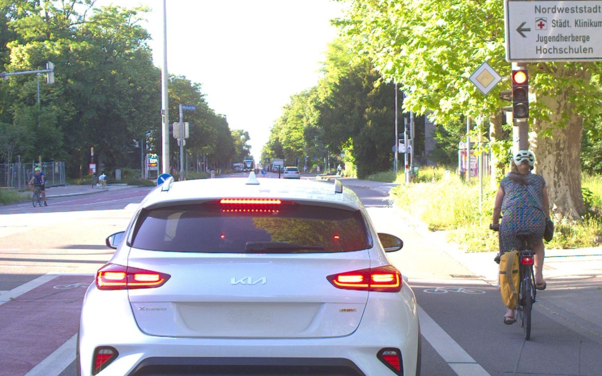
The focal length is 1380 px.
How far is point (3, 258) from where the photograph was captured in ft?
74.7

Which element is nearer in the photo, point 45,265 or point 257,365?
point 257,365

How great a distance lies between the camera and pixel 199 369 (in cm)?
672

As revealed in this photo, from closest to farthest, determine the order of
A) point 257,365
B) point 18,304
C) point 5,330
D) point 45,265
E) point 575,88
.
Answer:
1. point 257,365
2. point 5,330
3. point 18,304
4. point 45,265
5. point 575,88

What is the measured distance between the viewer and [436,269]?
21507mm

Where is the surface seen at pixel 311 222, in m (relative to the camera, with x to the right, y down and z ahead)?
(0.05, 0.18, 7.16)

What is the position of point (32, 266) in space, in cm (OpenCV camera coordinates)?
(-413, 121, 2120)

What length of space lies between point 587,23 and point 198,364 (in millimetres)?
17375

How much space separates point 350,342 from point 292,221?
0.70 metres

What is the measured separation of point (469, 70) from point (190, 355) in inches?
720

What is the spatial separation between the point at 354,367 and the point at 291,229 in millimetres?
762

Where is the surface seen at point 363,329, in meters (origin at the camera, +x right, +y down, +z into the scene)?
(0.31, 0.70, 6.81)

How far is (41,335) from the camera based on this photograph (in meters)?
12.8

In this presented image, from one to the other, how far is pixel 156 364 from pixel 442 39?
1871 cm

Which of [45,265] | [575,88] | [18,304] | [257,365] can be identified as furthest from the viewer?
[575,88]

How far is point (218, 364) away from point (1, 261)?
1622cm

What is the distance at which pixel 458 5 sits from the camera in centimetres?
2720

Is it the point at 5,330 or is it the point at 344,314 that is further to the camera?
the point at 5,330

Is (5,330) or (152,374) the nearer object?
(152,374)

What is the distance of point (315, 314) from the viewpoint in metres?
6.76

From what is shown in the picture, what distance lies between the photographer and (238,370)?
22.0 ft

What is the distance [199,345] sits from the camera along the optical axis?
22.1 ft

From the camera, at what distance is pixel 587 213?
26.1 meters
